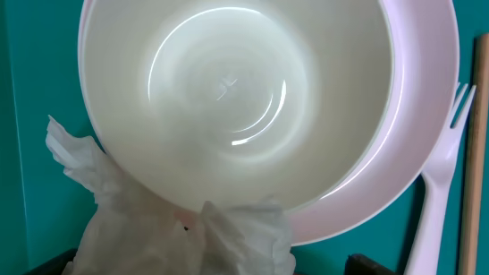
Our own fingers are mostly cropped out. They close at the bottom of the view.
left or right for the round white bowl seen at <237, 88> right
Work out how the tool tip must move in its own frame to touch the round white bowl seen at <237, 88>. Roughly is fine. right by 1 cm / up by 4 cm / forward by 9 cm
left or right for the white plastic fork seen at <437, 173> right
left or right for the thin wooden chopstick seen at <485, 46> right
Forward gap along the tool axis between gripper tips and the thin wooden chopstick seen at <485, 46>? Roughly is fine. approximately 10 cm
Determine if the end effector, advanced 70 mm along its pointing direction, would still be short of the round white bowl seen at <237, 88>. yes
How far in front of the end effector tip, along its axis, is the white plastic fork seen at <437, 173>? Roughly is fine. approximately 7 cm
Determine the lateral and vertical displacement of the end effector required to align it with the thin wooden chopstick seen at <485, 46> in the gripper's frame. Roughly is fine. right by 15 cm / up by 6 cm
